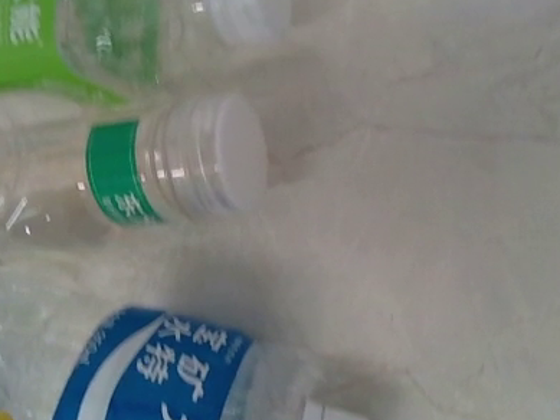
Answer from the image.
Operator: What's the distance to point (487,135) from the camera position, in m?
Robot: The depth is 0.184 m.
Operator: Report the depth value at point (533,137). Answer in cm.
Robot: It's roughly 17.9 cm from the lens.
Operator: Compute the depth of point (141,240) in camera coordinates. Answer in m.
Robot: 0.227 m from the camera.
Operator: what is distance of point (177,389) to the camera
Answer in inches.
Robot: It's roughly 6.2 in from the lens.
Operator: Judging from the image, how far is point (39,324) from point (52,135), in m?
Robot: It comes to 0.082 m.
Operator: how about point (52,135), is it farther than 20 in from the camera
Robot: No
